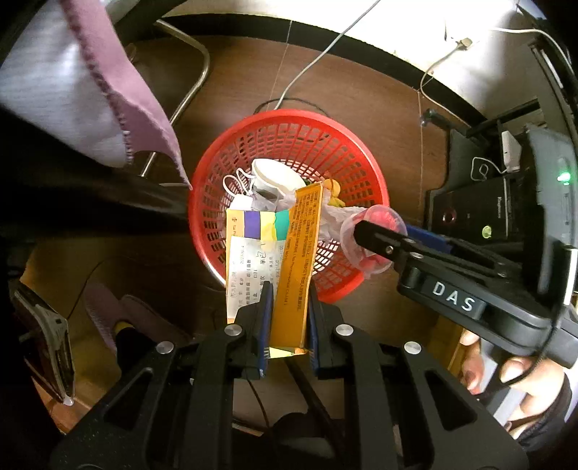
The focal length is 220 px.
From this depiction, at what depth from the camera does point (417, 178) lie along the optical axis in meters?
0.72

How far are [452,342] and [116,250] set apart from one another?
1225 mm

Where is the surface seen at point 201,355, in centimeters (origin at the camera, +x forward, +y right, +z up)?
(6.2, -2.9, -4.1)

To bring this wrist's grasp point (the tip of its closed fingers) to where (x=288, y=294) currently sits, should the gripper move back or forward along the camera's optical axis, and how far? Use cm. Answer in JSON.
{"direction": "back", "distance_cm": 2.6}

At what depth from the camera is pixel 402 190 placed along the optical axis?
2.326ft

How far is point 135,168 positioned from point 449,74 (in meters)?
1.24

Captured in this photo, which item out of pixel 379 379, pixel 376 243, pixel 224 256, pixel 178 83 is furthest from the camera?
pixel 178 83

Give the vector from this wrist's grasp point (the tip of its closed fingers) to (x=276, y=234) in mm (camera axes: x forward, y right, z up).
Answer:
(20, -8, 33)

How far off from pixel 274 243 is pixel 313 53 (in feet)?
2.88

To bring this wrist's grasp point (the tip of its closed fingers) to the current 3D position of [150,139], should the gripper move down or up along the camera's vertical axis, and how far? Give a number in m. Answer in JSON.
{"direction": "up", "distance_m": 0.087}

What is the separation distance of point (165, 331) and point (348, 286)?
0.61 metres

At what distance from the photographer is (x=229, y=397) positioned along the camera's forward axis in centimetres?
5.1

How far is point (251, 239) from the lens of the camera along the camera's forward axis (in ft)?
0.49

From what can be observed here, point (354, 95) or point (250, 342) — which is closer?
point (250, 342)

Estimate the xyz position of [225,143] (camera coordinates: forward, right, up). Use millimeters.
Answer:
(211, -66, 91)

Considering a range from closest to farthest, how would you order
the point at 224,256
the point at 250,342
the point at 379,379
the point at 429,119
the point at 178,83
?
the point at 379,379
the point at 250,342
the point at 224,256
the point at 178,83
the point at 429,119

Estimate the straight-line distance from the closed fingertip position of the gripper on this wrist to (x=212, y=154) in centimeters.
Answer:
15.4

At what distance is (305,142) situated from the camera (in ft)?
0.87

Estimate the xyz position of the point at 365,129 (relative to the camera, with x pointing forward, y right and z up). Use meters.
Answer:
(0.689, 0.263, 0.356)

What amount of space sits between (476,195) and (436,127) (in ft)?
1.54

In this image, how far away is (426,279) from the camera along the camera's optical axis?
0.277 feet

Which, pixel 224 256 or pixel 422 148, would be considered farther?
pixel 422 148

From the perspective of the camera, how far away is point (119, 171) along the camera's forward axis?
13.0 centimetres

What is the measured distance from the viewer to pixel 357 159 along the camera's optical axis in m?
0.24

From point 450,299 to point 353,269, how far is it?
0.543ft

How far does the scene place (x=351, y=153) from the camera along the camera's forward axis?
23.9 centimetres

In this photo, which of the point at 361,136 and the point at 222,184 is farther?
the point at 361,136
